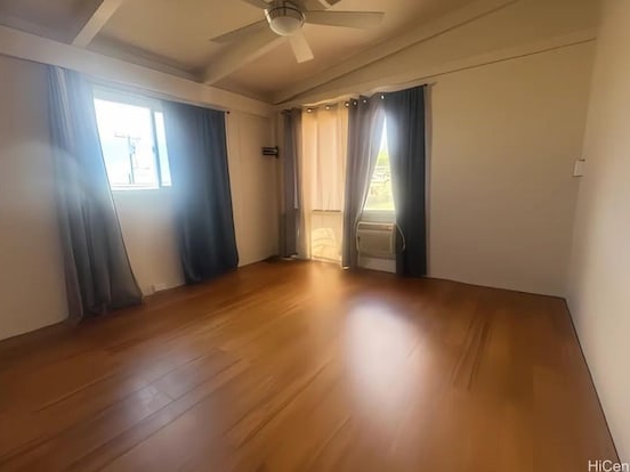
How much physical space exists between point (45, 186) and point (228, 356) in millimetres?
2279

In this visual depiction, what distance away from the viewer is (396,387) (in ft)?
6.06

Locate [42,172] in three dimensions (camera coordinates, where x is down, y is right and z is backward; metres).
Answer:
(-0.56, -2.42, -2.69)

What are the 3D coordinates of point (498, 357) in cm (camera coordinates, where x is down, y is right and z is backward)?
(86, 129, -215)

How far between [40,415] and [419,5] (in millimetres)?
4387

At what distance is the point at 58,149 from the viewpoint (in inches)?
107

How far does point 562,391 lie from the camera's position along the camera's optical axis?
1790 mm

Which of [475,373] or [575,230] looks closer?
[475,373]

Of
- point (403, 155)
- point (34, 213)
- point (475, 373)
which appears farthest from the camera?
point (403, 155)

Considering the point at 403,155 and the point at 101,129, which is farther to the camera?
the point at 403,155

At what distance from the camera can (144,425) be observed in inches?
62.4

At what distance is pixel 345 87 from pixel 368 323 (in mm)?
3144

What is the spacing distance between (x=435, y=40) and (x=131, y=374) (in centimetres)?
436

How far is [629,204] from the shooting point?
1.55 metres

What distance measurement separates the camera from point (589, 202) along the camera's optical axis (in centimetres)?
244

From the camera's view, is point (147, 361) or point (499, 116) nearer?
point (147, 361)

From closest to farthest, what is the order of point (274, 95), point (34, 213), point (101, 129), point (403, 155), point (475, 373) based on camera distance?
point (475, 373), point (34, 213), point (101, 129), point (403, 155), point (274, 95)

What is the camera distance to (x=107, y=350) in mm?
2349

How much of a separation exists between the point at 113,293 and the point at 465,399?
3296mm

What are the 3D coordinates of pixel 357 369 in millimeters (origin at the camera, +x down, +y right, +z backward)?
(896, 286, -2029)

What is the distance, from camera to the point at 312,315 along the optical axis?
2916 millimetres

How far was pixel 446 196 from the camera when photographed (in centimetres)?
367

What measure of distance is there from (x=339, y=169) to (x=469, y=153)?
1.73 meters
